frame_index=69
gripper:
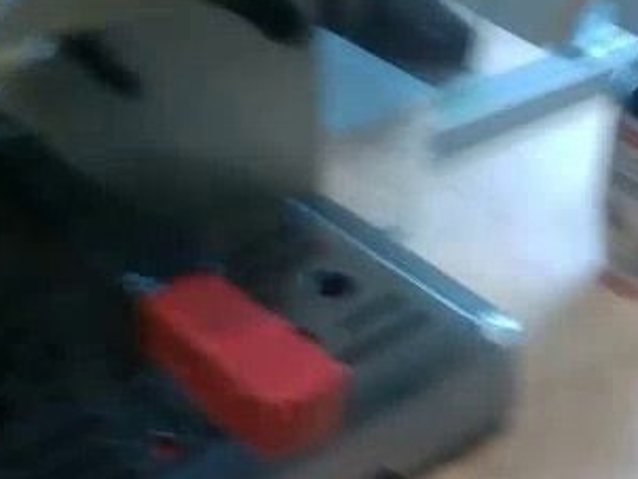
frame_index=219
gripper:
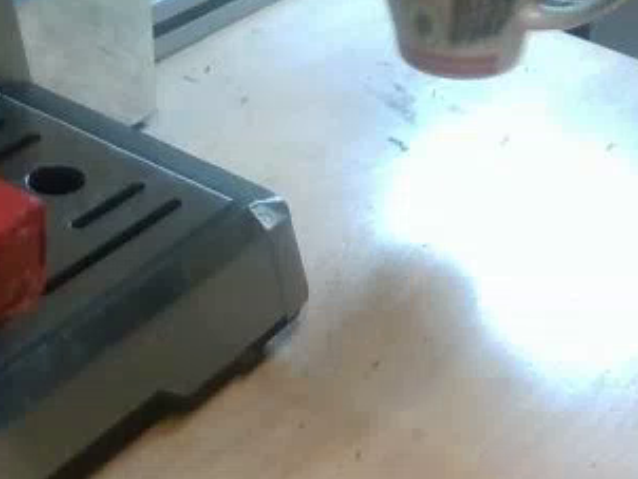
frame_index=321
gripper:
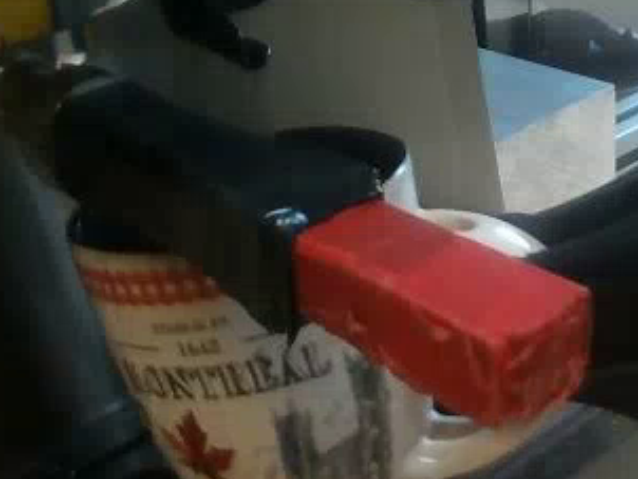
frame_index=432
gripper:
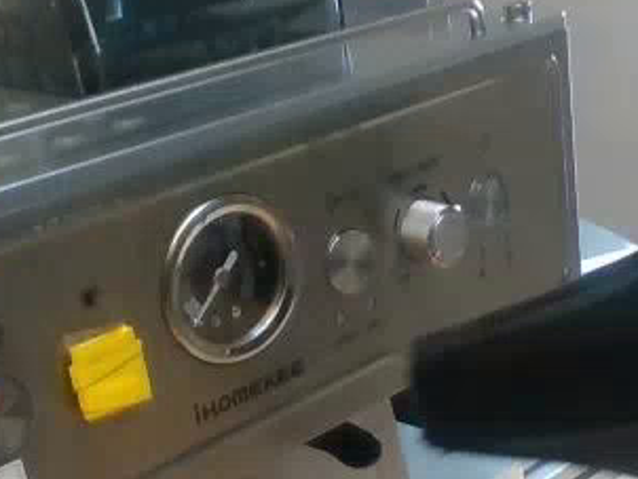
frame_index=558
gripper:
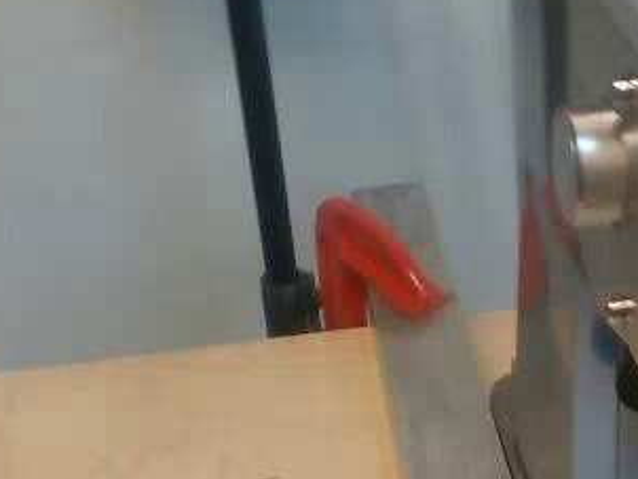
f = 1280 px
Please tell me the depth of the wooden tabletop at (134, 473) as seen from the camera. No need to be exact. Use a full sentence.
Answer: The wooden tabletop at (134, 473) is at a depth of 28 inches.
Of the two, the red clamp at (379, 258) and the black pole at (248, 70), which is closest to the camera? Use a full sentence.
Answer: Depth-wise, of the red clamp at (379, 258) and the black pole at (248, 70), the nearer is the red clamp.
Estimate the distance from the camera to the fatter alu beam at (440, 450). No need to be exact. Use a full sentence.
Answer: The fatter alu beam at (440, 450) sits 24 inches from the camera.
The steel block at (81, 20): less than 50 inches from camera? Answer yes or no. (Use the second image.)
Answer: yes
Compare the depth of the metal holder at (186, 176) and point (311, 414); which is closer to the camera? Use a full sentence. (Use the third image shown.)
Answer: Of point (311, 414) and the metal holder at (186, 176), the one nearer the lens is the metal holder at (186, 176).
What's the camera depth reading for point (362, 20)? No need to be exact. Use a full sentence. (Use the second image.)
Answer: Measured from the camera, point (362, 20) is 27 inches away.
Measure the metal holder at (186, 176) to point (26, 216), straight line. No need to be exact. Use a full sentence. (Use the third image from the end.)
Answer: A straight line from the metal holder at (186, 176) to point (26, 216) would be 6 inches long.
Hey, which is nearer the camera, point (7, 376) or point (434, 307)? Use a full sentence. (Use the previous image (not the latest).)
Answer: Between point (7, 376) and point (434, 307), the one that comes first in depth is point (7, 376).
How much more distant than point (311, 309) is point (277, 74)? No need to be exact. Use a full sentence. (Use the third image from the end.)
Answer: Subtracting the depth of point (311, 309) from that of point (277, 74) gives 8 inches.
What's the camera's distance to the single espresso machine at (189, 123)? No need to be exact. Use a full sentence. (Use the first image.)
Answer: The single espresso machine at (189, 123) appears at a camera distance of 20 inches.
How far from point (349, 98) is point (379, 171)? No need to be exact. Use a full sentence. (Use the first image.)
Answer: From point (379, 171) to point (349, 98) it is 2 inches.
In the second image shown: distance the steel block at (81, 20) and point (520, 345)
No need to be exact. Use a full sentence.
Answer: From the steel block at (81, 20) to point (520, 345) it is 9 inches.
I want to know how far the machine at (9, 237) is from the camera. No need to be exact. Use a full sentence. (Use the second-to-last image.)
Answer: The distance between the lens and the machine at (9, 237) is 12 inches.
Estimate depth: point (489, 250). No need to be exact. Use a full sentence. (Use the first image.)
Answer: The distance from the camera to point (489, 250) is 26 inches.
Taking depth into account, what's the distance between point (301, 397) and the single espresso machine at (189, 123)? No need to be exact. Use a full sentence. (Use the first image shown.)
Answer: In the real scene, point (301, 397) and the single espresso machine at (189, 123) are separated by 11 inches, point to point.
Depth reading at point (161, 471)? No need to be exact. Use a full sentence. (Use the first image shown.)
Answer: The camera sees point (161, 471) at a depth of 17 inches.
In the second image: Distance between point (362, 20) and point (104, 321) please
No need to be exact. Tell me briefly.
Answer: Straight-line distance, point (362, 20) to point (104, 321): 13 inches.
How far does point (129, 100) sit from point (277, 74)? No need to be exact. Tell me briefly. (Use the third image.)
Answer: Straight-line distance, point (277, 74) to point (129, 100): 7 inches.
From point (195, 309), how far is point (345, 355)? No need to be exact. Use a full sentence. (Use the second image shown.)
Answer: From point (195, 309) to point (345, 355) it is 3 inches.
